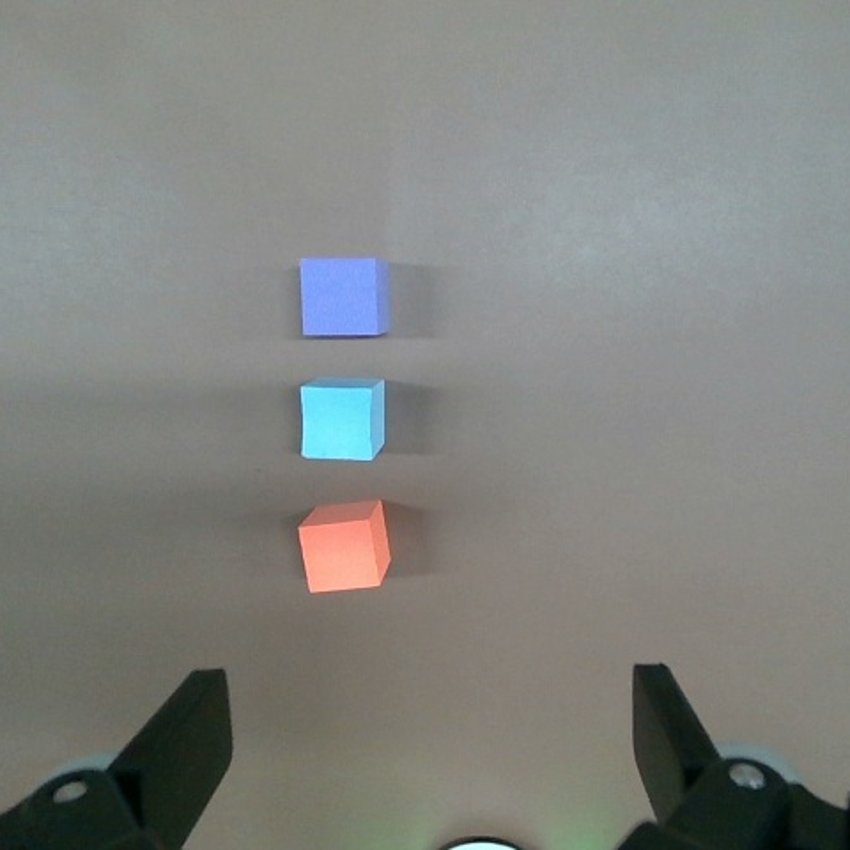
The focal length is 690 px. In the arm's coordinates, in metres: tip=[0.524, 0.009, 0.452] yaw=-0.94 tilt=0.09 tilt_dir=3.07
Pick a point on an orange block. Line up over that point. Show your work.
Orange block: at (344, 540)
Spot straight below the gripper: (489, 401)
Gap right in the image ≈ -0.121 m
Gap up in the image ≈ -0.112 m
Image right, in the arm's axes = (cos(yaw), sin(yaw)) = (cos(-0.94), sin(-0.94)) = (0.590, -0.808)
Image up, in the arm's axes = (-sin(yaw), cos(yaw)) = (0.808, 0.590)
Move = gap right × image right + gap up × image up = -0.121 × (0.590, -0.808) + (-0.112) × (0.808, 0.590) = (-0.162, 0.032) m
Target = tip + move = (0.524, 0.009) + (-0.162, 0.032) = (0.362, 0.041) m
Distance to move = √((-0.162)² + 0.032²) = 0.165 m
Lined up to begin with (within 0.02 m)? 0.165 ≥ 0.02, so no
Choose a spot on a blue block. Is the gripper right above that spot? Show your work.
Blue block: at (344, 293)
Spot straight below the gripper: (489, 401)
Gap right in the image ≈ -0.111 m
Gap up in the image ≈ 0.094 m
Image right, in the arm's axes = (cos(yaw), sin(yaw)) = (cos(-0.94), sin(-0.94)) = (0.590, -0.808)
Image up, in the arm's axes = (-sin(yaw), cos(yaw)) = (0.808, 0.590)
Move = gap right × image right + gap up × image up = -0.111 × (0.590, -0.808) + 0.094 × (0.808, 0.590) = (0.010, 0.145) m
Target = tip + move = (0.524, 0.009) + (0.010, 0.145) = (0.534, 0.154) m
Distance to move = √(0.010² + 0.145²) = 0.145 m
Lined up (within 0.02 m)? 0.145 ≥ 0.02, so no
